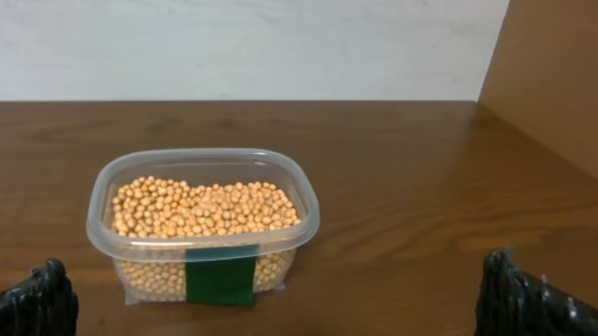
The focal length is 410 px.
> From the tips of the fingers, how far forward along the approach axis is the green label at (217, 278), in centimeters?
14.2 cm.
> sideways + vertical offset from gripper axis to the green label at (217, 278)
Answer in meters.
0.035 m left; 0.116 m down.
